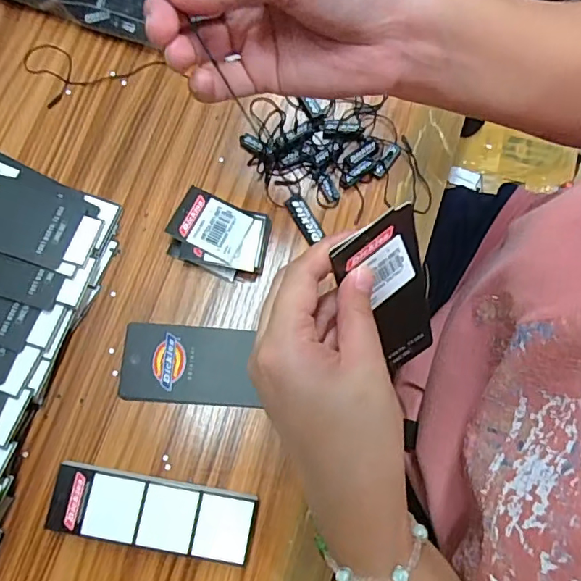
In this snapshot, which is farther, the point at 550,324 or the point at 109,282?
the point at 109,282

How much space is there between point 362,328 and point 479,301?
10.7cm

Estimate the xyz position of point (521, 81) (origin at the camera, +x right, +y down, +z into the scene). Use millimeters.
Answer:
(118, -106, 261)

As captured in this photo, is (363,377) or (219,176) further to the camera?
(219,176)

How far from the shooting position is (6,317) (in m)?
0.319

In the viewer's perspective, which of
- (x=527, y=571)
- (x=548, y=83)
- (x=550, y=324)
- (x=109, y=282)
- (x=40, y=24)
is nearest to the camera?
(x=527, y=571)

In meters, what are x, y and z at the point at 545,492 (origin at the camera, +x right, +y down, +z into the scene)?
(0.107, 0.084, 0.214)

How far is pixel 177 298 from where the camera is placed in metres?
0.347

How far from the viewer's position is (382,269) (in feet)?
0.851

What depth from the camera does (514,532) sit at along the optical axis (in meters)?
0.217

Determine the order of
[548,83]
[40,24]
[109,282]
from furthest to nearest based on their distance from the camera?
[40,24] → [109,282] → [548,83]

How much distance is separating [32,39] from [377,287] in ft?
1.061

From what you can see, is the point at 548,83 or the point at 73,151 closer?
the point at 548,83

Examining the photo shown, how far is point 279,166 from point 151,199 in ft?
0.308

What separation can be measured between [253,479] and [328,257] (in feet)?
0.545

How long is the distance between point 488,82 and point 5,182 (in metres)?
0.304

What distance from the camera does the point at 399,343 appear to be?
304 millimetres

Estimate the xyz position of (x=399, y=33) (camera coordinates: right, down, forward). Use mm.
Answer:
(46, -109, 217)

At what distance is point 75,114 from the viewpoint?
373mm

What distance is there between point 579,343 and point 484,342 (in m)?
0.094

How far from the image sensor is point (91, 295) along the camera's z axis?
34.3cm

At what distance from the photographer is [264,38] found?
0.237 meters

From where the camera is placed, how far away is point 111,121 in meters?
0.372
